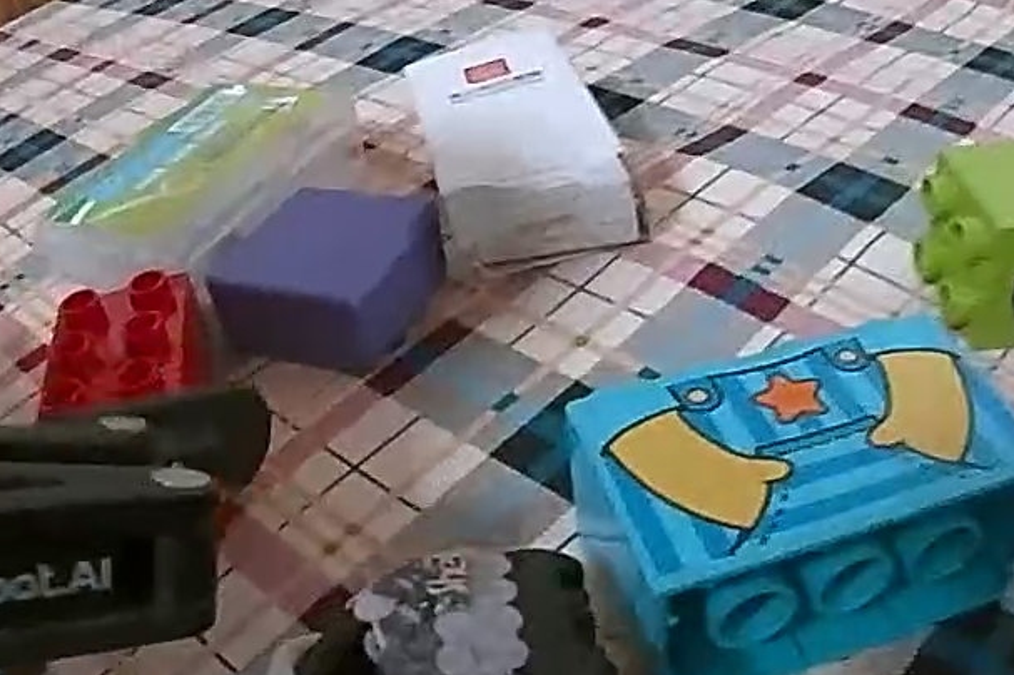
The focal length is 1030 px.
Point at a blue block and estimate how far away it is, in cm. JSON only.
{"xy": [804, 503], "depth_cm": 13.2}
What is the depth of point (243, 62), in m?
0.343
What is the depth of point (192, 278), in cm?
21.7
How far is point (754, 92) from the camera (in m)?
0.281
